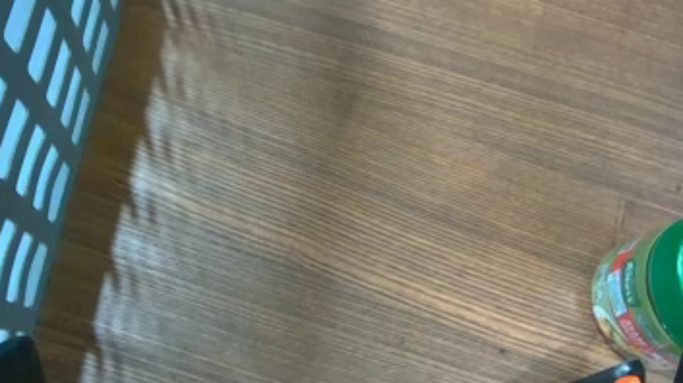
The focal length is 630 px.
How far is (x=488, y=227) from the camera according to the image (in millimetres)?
342

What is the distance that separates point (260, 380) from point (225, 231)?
0.251 ft

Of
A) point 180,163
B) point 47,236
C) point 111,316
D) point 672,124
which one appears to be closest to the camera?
point 47,236

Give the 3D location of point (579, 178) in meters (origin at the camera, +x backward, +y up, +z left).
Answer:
(-0.354, 0.007, -0.136)

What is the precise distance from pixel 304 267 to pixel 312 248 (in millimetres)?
11

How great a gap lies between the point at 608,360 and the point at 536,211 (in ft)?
0.28

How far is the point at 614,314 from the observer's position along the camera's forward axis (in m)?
0.31

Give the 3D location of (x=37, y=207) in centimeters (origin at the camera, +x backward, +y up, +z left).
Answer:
(-25.9, -0.6, 12.3)

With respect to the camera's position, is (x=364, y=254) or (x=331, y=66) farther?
(x=331, y=66)

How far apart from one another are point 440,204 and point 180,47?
173 mm

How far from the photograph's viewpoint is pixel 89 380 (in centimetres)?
30.8

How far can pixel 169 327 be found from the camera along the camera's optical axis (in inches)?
12.49

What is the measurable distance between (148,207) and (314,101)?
10.7 centimetres

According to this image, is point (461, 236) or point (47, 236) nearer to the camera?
point (47, 236)

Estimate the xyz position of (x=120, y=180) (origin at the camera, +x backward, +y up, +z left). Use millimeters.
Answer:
(-336, 6, 116)

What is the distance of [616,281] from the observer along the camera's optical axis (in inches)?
11.85

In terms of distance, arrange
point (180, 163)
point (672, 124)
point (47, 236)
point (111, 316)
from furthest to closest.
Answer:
1. point (672, 124)
2. point (180, 163)
3. point (111, 316)
4. point (47, 236)

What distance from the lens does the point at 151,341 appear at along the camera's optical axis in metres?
0.32

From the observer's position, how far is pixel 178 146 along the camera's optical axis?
34.4 cm

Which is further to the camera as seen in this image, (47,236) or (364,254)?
(364,254)

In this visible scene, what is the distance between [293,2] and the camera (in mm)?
374

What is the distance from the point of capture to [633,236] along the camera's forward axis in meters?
0.35

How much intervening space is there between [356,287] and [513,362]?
0.09m
